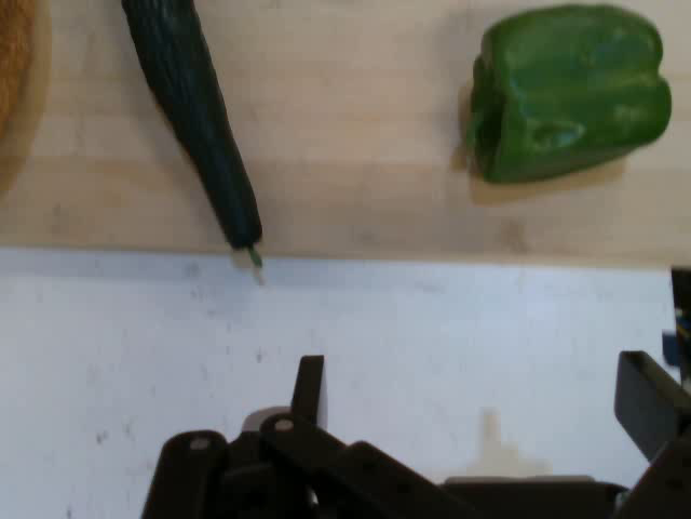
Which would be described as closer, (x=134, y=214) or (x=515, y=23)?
(x=515, y=23)

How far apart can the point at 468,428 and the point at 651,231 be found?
0.437 feet

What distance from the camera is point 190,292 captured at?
0.346 metres

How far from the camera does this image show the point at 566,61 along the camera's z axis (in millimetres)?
264

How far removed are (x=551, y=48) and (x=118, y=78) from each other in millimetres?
233

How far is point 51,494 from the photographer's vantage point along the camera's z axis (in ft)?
1.105

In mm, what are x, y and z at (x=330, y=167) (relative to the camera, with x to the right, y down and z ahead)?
(-8, -48, 344)

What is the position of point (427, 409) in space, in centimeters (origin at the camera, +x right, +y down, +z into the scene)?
(4.0, 7.5, 32.6)

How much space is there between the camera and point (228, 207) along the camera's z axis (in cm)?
30.8

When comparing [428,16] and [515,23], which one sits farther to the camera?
[428,16]

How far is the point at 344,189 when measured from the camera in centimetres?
34.1

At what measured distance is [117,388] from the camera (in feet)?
1.122

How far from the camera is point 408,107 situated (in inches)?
13.51

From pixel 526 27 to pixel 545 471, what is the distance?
204 mm

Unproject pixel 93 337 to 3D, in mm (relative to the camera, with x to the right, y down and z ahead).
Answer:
(-133, 42, 347)

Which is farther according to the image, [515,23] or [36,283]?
[36,283]

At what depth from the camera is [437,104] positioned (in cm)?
34.2

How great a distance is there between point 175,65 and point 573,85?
0.174m

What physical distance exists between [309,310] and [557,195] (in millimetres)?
139

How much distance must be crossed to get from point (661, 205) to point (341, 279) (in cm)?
16.3

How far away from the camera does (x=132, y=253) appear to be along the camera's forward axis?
0.351 m
